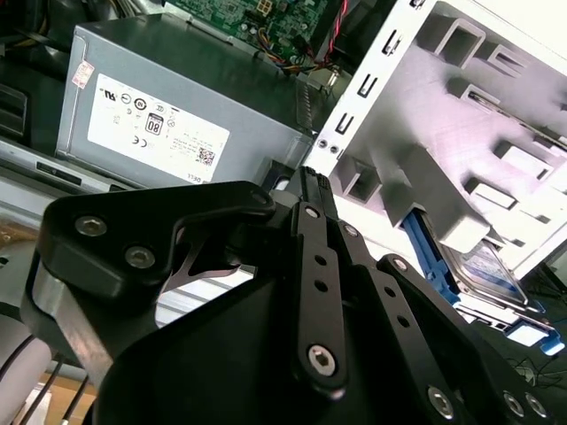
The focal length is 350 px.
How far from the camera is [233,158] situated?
213 mm

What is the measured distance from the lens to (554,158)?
36.6cm

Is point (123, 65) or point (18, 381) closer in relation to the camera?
point (123, 65)

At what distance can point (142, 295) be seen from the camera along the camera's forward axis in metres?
0.071

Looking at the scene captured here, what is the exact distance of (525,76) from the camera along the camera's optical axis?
32.5 centimetres

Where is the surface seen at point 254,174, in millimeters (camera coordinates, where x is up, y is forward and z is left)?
(22, 219, 17)

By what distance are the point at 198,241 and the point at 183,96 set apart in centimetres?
12.3

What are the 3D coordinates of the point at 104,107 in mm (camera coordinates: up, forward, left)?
(59, 199, 102)

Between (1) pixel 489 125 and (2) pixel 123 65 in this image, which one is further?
(1) pixel 489 125

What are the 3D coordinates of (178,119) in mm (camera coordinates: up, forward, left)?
(53, 202, 60)

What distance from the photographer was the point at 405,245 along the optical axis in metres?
0.443

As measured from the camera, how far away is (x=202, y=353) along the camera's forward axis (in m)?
0.063

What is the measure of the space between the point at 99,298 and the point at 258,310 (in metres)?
0.033

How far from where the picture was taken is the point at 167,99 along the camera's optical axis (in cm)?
19.6

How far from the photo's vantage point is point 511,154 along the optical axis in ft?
1.159

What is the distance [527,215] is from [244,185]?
1.390 feet

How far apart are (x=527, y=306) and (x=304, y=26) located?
0.306 m

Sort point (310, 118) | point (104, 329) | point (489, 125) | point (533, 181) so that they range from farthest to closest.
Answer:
point (533, 181) > point (489, 125) > point (310, 118) > point (104, 329)

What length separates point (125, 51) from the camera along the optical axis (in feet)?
0.602

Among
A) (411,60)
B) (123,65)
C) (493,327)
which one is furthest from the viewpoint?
(411,60)

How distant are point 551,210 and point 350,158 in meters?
0.254

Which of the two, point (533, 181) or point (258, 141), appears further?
point (533, 181)

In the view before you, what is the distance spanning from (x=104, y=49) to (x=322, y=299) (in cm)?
18.0
